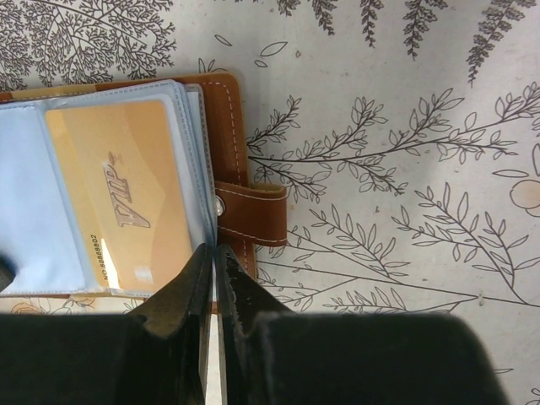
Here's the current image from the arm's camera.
**How far must I push the gripper forward so the fingertips line up with the gold card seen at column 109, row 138?**
0.024 m

**Estimate the left/right move needed to align the gripper with the gold card.
(a) left by 0.039 m
(b) right by 0.039 m**
a

